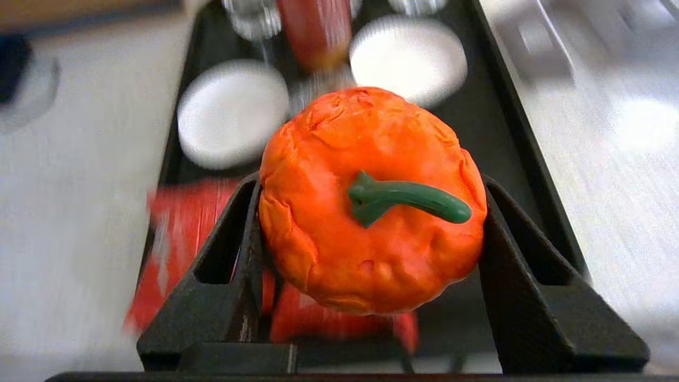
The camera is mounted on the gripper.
Distance of the surface at 295,82 from the lens?
A. 34.3 centimetres
B. 16.3 centimetres
Answer:
A
how far is the surface at 308,81 from the surface at 255,42 in real life
A. 9.1 centimetres
B. 2.6 centimetres
C. 17.2 centimetres
D. 4.8 centimetres
Answer:
A
Guess how far the surface at 308,81 is from the lens.
A. 18.8 centimetres
B. 34.3 centimetres
C. 62.6 centimetres
Answer:
B
Tell me how far into the scene the surface at 255,42 sits, measured from the camera.
A. 14.7 centimetres
B. 60.7 centimetres
C. 37.9 centimetres
D. 23.6 centimetres
Answer:
C
